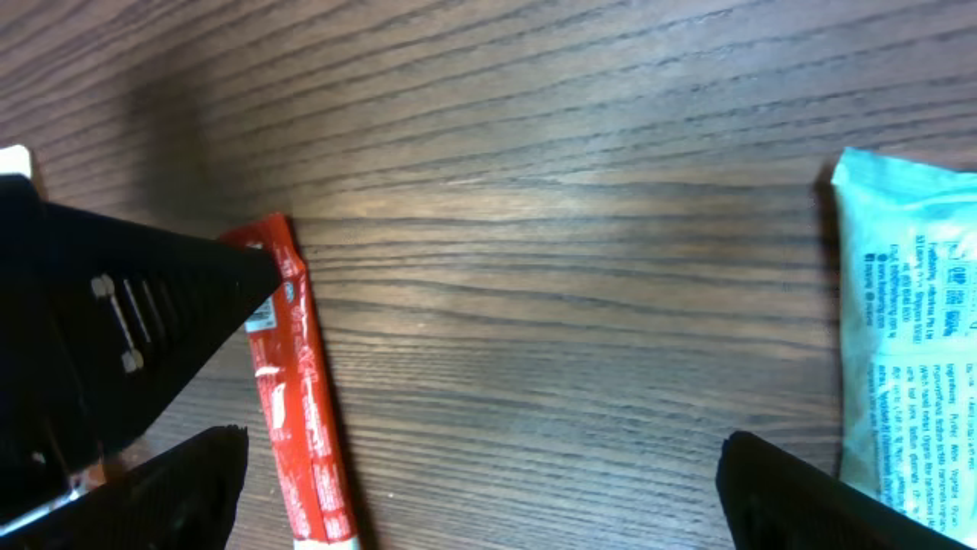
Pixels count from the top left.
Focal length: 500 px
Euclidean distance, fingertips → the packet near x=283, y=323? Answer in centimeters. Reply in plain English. The distance separating the packet near x=283, y=323 from the fingertips is 11.8 cm.
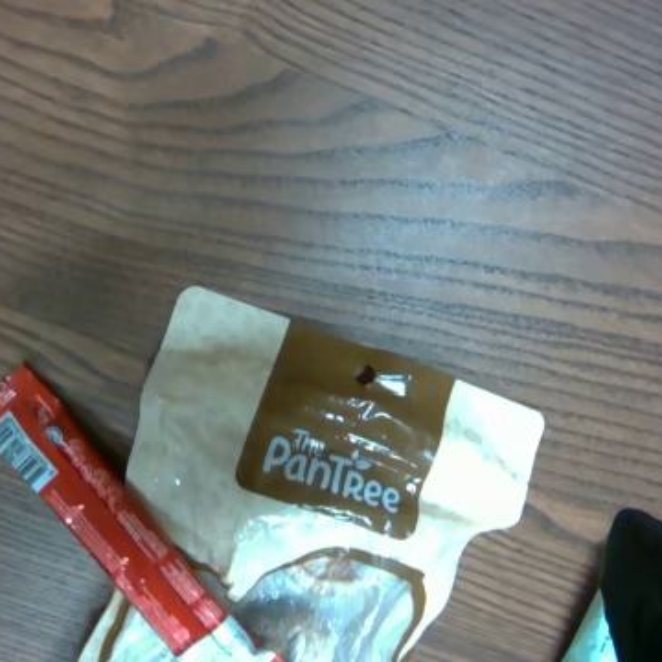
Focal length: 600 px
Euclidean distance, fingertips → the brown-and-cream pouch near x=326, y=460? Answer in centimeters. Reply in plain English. The distance separating the brown-and-cream pouch near x=326, y=460 from the fingertips is 12.7 cm.
